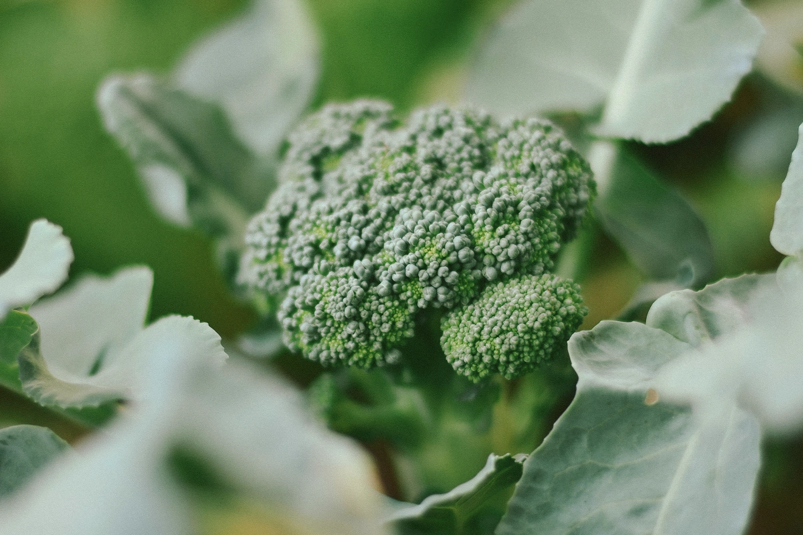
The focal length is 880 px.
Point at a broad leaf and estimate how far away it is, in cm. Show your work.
Position in the image: (184, 155)
Opposite edges: (108, 78), (247, 219)
Apparent span = √((247 - 108)² + (219 - 78)²) = 198 px
True span ≈ 7.2 cm
Depth = focal length · true span / apparent span = 880 · 7.2 / 198 = 32.0 cm
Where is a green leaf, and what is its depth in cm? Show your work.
Position in the image: (102, 342)
Opposite edges: (20, 367), (208, 326)
Apparent span = √((208 - 20)² + (367 - 326)²) = 192 px
True span ≈ 6.0 cm
Depth = focal length · true span / apparent span = 880 · 6.0 / 192 = 27.5 cm
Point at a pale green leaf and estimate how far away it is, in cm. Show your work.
Position in the image: (117, 364)
Opposite edges: (25, 390), (218, 337)
Apparent span = √((218 - 25)² + (390 - 337)²) = 200 px
True span ≈ 5.3 cm
Depth = focal length · true span / apparent span = 880 · 5.3 / 200 = 23.3 cm
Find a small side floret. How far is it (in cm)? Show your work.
Position in the image: (513, 326)
Opposite edges: (446, 353), (581, 297)
Apparent span = √((581 - 446)² + (353 - 297)²) = 146 px
True span ≈ 3.9 cm
Depth = focal length · true span / apparent span = 880 · 3.9 / 146 = 23.5 cm
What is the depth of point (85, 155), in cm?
40.8
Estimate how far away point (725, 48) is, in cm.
27.7
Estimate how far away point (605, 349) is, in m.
0.23
